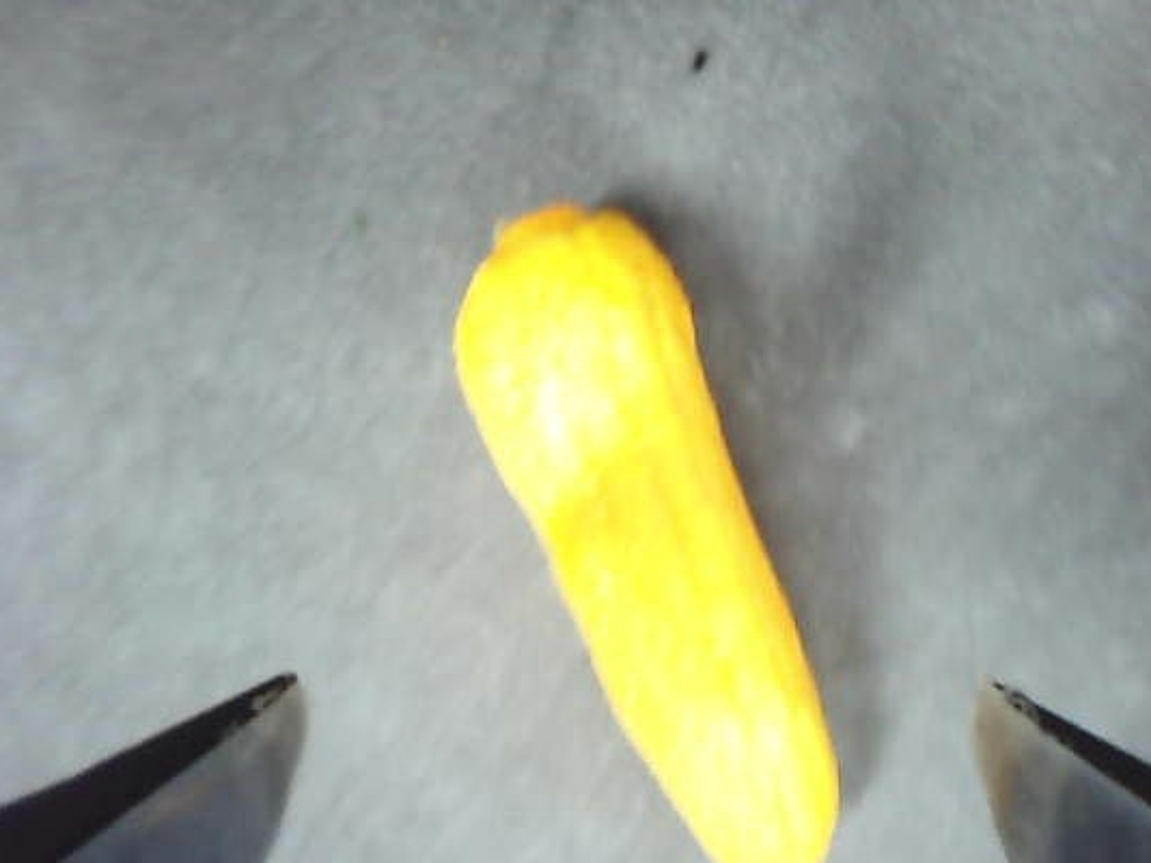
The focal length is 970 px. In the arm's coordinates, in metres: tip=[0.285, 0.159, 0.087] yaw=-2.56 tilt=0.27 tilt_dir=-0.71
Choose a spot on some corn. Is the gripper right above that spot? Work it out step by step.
Corn: pixel (643, 562)
Going straight down, the gripper lands at: (674, 633)
Error right in the picture ≈ -0.006 m
Error up in the picture ≈ 0.013 m
Picture right, in the arm's axes = (cos(yaw), sin(yaw)) = (cos(-2.56), sin(-2.56)) = (-0.836, -0.549)
Picture up, in the arm's axes = (-sin(yaw), cos(yaw)) = (0.549, -0.836)
Move = error right × picture right + error up × picture up = -0.006 × (-0.836, -0.549) + 0.013 × (0.549, -0.836) = (0.012, -0.008) m
New position = tip + move = (0.285, 0.159) + (0.012, -0.008) = (0.297, 0.151) m
Length of the move = √(0.012² + (-0.008)²) = 0.014 m
Lined up (within 0.02 m)? 0.014 < 0.02, so yes
